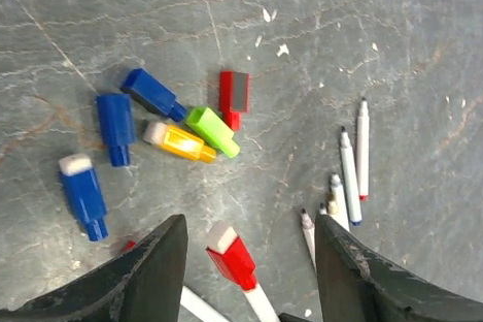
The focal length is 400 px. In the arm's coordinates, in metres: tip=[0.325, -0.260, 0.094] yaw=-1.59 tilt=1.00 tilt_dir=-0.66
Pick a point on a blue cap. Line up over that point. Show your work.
Blue cap: pixel (115, 116)
Where the gripper would land: (142, 191)
Error right in the image ≈ -0.018 m
Error up in the image ≈ 0.039 m
Image right, in the arm's axes = (cos(yaw), sin(yaw)) = (cos(-1.59), sin(-1.59)) = (-0.019, -1.000)
Image up, in the arm's axes = (-sin(yaw), cos(yaw)) = (1.000, -0.019)
Move = error right × image right + error up × image up = -0.018 × (-0.019, -1.000) + 0.039 × (1.000, -0.019) = (0.039, 0.017) m
Goal = tip + move = (0.325, -0.260) + (0.039, 0.017) = (0.364, -0.243) m
Length of the move = √(0.039² + 0.017²) = 0.043 m
Lined up to begin with (within 0.02 m)? 0.043 ≥ 0.02, so no
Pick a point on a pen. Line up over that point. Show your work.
Pen: pixel (346, 149)
Where the gripper would land: (142, 191)
Error right in the image ≈ 0.171 m
Error up in the image ≈ 0.011 m
Image right, in the arm's axes = (cos(yaw), sin(yaw)) = (cos(-1.59), sin(-1.59)) = (-0.019, -1.000)
Image up, in the arm's axes = (-sin(yaw), cos(yaw)) = (1.000, -0.019)
Move = error right × image right + error up × image up = 0.171 × (-0.019, -1.000) + 0.011 × (1.000, -0.019) = (0.008, -0.171) m
Goal = tip + move = (0.325, -0.260) + (0.008, -0.171) = (0.333, -0.431) m
Length of the move = √(0.008² + (-0.171)²) = 0.171 m
Lined up to begin with (within 0.02 m)? 0.171 ≥ 0.02, so no
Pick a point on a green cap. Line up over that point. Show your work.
Green cap: pixel (202, 119)
Where the gripper would land: (142, 191)
Error right in the image ≈ 0.029 m
Error up in the image ≈ 0.037 m
Image right, in the arm's axes = (cos(yaw), sin(yaw)) = (cos(-1.59), sin(-1.59)) = (-0.019, -1.000)
Image up, in the arm's axes = (-sin(yaw), cos(yaw)) = (1.000, -0.019)
Move = error right × image right + error up × image up = 0.029 × (-0.019, -1.000) + 0.037 × (1.000, -0.019) = (0.036, -0.030) m
Goal = tip + move = (0.325, -0.260) + (0.036, -0.030) = (0.361, -0.290) m
Length of the move = √(0.036² + (-0.030)²) = 0.047 m
Lined up to begin with (within 0.02 m)? 0.047 ≥ 0.02, so no
